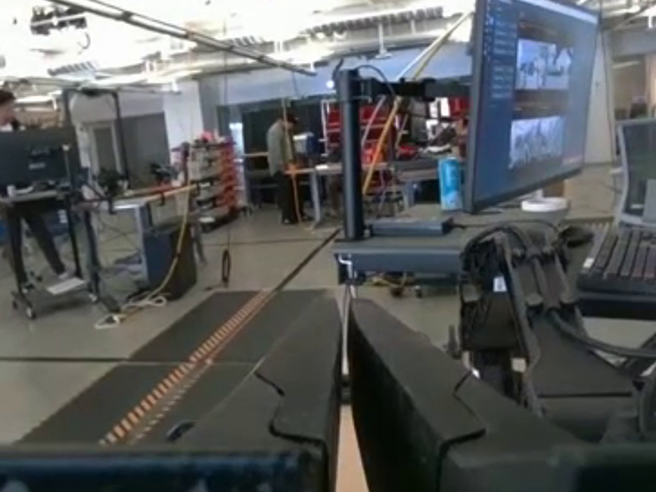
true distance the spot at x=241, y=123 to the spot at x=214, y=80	0.54 metres
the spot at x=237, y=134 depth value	6.17 metres
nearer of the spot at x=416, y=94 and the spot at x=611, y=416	the spot at x=611, y=416
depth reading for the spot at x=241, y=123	6.12 metres
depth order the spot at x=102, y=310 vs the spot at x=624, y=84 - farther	the spot at x=624, y=84
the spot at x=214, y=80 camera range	6.06 metres
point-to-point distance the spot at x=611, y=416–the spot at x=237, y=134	6.06 metres
